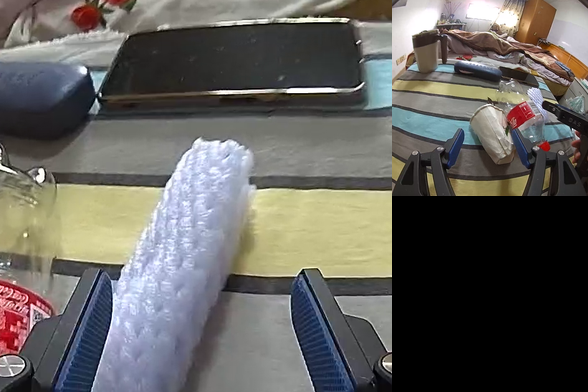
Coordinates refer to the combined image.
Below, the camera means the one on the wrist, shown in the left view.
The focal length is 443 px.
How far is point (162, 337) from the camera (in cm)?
12.9
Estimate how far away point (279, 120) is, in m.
0.225
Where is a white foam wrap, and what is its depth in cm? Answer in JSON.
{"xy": [179, 270], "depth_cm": 14.1}
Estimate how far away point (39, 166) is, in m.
0.239
